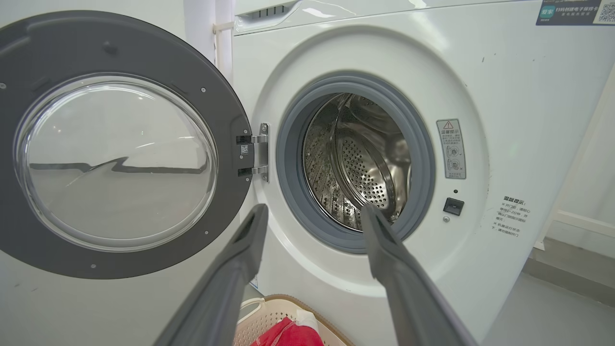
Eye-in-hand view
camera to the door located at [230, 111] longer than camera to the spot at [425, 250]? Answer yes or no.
yes
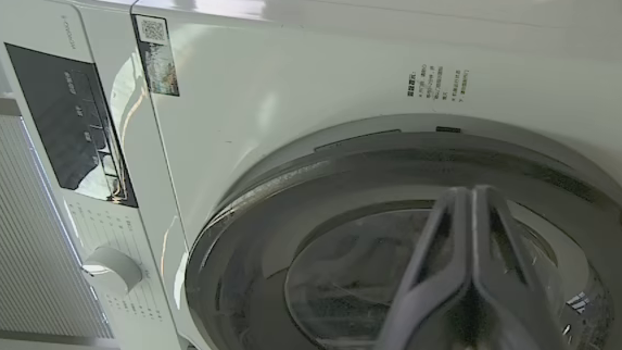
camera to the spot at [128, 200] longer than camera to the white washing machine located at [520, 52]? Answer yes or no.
yes
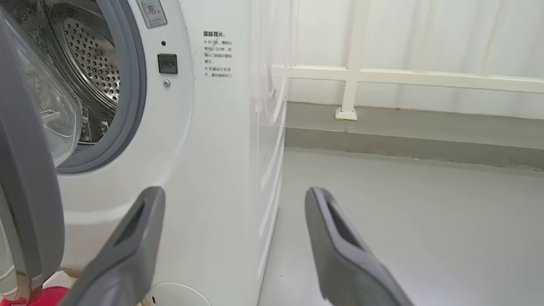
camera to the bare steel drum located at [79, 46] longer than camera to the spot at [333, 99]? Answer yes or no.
no
